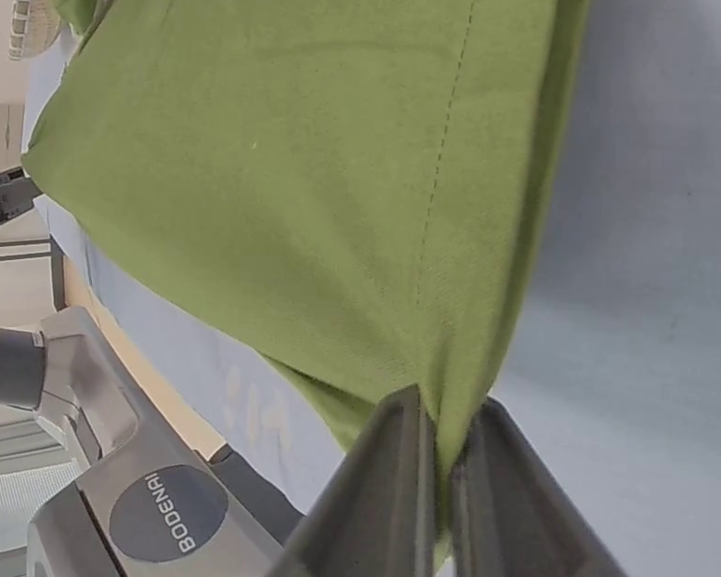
How far is the spot at pixel 670,276 from me, looking through this camera, in cm?

Along the camera's viewing axis, the spot at pixel 670,276 is 8.6 cm out.

Which of these two is further from the camera: the spot at pixel 678,432, the spot at pixel 128,429?

Between the spot at pixel 678,432 and the spot at pixel 128,429, the one lying at greater depth is the spot at pixel 128,429.

What's the 3D distance the spot at pixel 653,277 to the spot at pixel 98,285, in cm?

Between the spot at pixel 653,277 and the spot at pixel 98,285, the distance is 45.1 cm.

Which object, the spot at pixel 52,32 or the spot at pixel 574,133, has more distance to the camera?

From the camera's viewpoint, the farther of the spot at pixel 52,32 and the spot at pixel 574,133 is the spot at pixel 52,32.

Tell me how far into the scene the spot at pixel 653,277 sits, measured from the camera. Measure in cm.

By my estimate, the spot at pixel 653,277 is 8.9 cm from the camera.

How distant is the spot at pixel 128,429 from the spot at pixel 574,133, in cm?

The vector from the spot at pixel 574,133 to the spot at pixel 128,429 has a length of 41.4 cm.

